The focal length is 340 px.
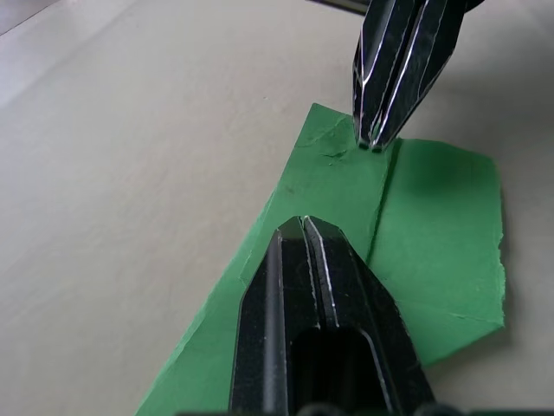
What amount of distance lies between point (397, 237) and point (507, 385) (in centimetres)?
4.5

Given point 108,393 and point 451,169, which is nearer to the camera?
point 108,393

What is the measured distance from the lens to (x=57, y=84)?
0.156 metres

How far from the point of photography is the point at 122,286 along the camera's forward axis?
9.8 cm

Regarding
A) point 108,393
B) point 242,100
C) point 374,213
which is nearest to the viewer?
point 108,393

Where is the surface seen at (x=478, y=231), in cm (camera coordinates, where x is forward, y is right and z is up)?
(10.1, 6.0, -0.7)

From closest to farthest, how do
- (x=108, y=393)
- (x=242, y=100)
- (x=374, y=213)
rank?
(x=108, y=393) → (x=374, y=213) → (x=242, y=100)

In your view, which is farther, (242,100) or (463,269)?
(242,100)

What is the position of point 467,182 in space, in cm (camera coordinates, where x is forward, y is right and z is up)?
(11.2, 6.3, 0.8)

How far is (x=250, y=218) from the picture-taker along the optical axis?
11.0 centimetres

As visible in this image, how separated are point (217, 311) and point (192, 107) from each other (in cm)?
9.3

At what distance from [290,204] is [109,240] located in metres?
0.059

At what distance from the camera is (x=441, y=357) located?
8.0 centimetres

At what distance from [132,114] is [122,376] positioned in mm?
104

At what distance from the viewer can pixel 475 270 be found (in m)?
0.093

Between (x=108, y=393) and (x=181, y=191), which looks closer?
(x=108, y=393)

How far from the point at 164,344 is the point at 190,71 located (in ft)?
0.413

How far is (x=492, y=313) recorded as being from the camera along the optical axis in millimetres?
86

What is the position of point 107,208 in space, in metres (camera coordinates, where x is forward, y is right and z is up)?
(0.114, -0.057, 0.000)

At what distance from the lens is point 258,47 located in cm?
17.5

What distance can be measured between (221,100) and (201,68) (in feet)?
0.091

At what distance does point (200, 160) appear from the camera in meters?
0.127

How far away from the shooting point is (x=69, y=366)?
0.085 meters
